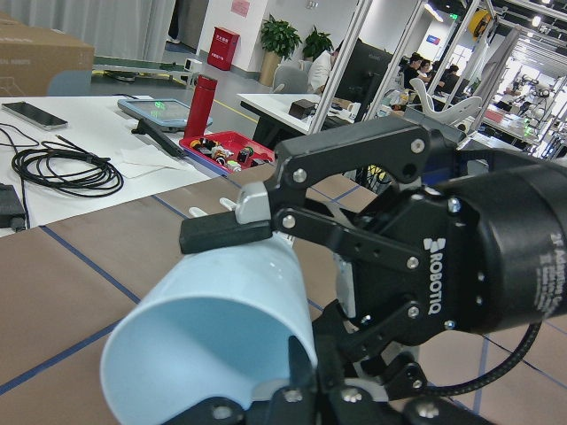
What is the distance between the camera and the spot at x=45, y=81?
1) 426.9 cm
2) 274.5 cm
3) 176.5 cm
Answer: 2
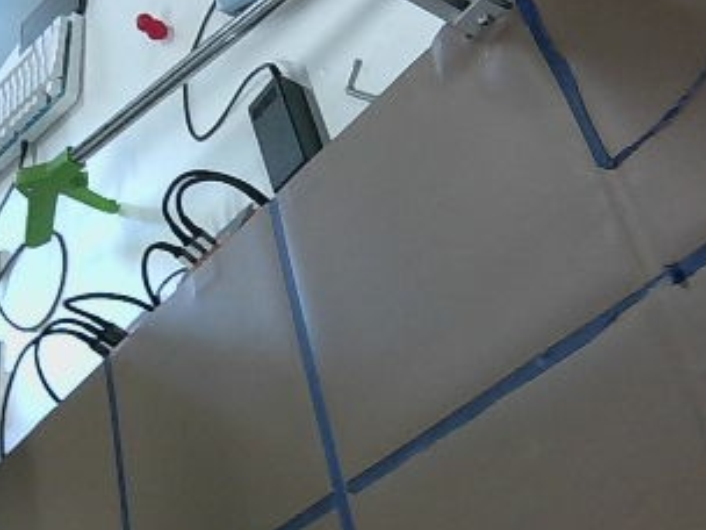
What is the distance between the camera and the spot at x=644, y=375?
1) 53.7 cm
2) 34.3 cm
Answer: 1
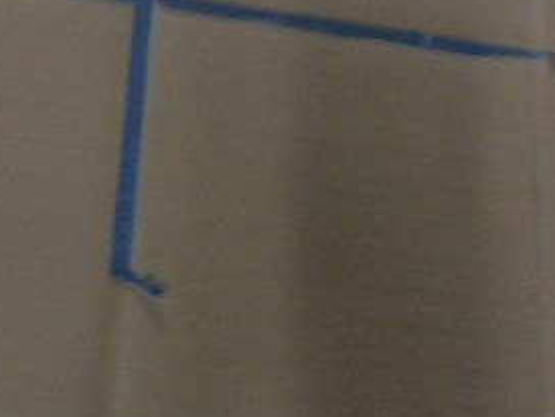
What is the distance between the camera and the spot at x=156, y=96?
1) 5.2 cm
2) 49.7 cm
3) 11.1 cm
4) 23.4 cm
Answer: 2
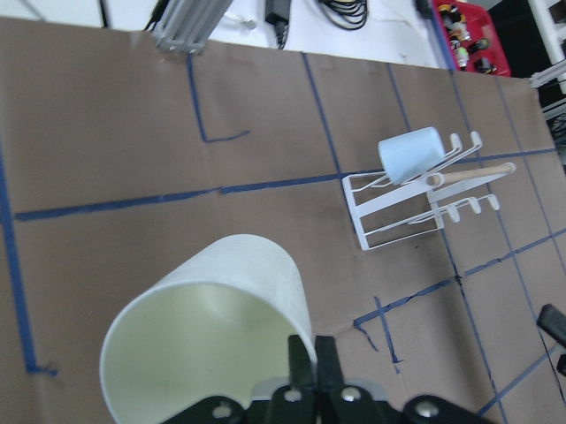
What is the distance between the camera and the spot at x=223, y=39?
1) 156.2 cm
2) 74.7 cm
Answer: 2
